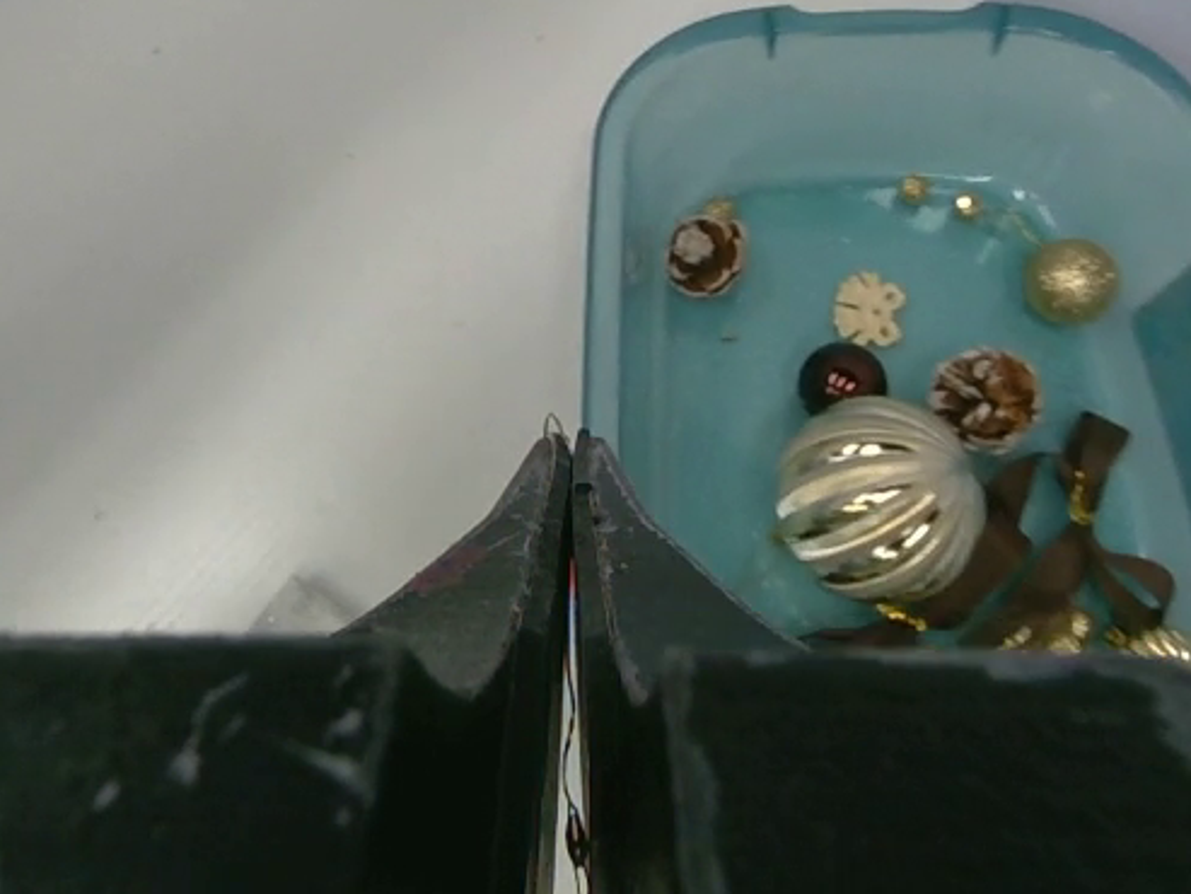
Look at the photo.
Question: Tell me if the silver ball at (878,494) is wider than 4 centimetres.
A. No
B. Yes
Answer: B

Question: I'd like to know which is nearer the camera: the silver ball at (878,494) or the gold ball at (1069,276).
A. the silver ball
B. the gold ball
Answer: A

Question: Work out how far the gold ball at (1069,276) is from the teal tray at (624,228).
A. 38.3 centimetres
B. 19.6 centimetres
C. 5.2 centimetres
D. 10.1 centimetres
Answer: B

